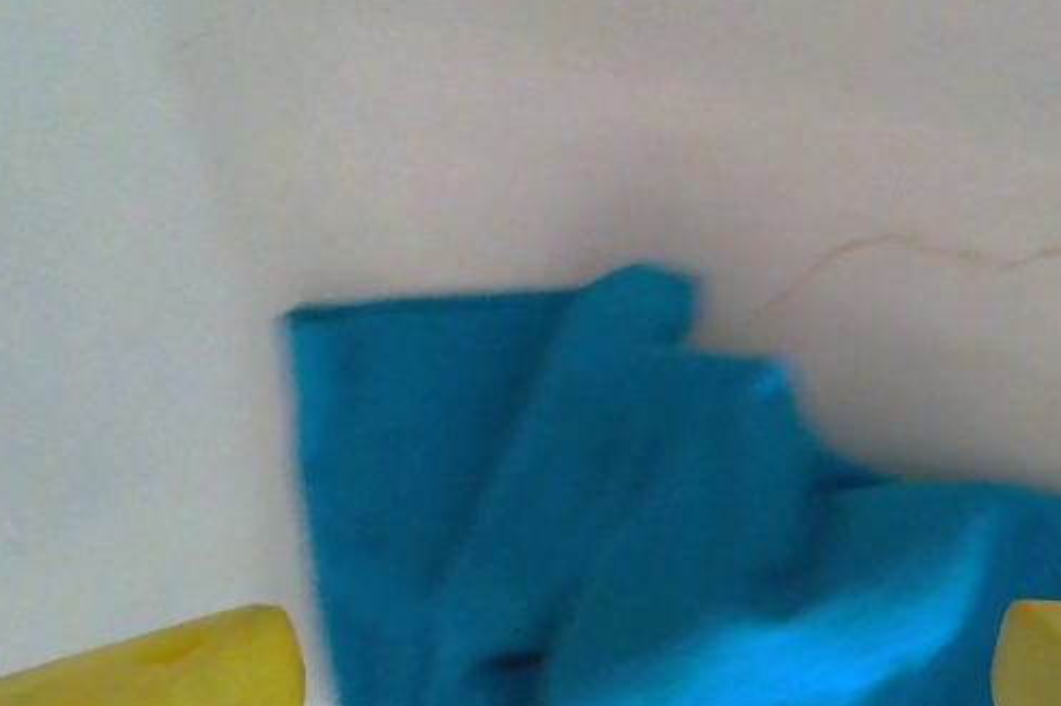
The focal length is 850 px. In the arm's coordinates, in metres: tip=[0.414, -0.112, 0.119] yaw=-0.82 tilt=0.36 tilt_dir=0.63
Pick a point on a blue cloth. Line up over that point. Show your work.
Blue cloth: at (633, 620)
Spot straight below the gripper: (627, 484)
Error right in the picture ≈ 0.001 m
Error up in the picture ≈ -0.016 m
Picture right, in the arm's axes = (cos(yaw), sin(yaw)) = (cos(-0.82), sin(-0.82)) = (0.682, -0.731)
Picture up, in the arm's axes = (-sin(yaw), cos(yaw)) = (0.731, 0.682)
Move = error right × picture right + error up × picture up = 0.001 × (0.682, -0.731) + (-0.016) × (0.731, 0.682) = (-0.011, -0.012) m
Goal = tip + move = (0.414, -0.112) + (-0.011, -0.012) = (0.403, -0.124) m
Distance to move = √((-0.011)² + (-0.012)²) = 0.016 m
Lined up before the move (within 0.02 m)? 0.016 < 0.02, so yes
